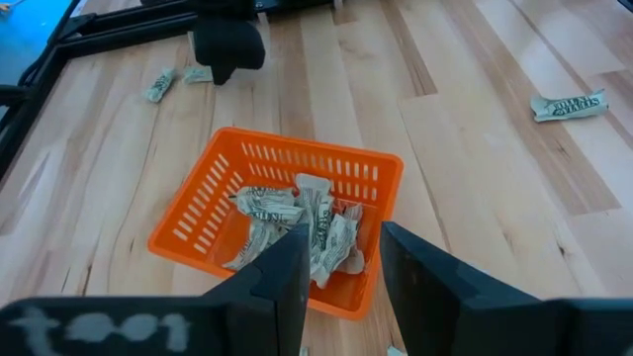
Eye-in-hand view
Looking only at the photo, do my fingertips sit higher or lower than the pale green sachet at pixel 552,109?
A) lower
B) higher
A) lower

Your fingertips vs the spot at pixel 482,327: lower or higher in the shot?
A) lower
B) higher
B) higher

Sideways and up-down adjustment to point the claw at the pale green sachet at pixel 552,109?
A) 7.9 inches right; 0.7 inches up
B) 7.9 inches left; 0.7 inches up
A) 7.9 inches right; 0.7 inches up

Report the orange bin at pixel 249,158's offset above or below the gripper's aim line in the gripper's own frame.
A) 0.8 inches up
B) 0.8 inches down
B) 0.8 inches down

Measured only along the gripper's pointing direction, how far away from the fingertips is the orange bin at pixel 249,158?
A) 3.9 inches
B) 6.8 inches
B) 6.8 inches

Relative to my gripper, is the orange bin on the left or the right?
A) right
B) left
B) left

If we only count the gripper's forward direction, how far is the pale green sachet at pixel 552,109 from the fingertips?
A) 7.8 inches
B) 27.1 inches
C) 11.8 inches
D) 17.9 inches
A) 7.8 inches

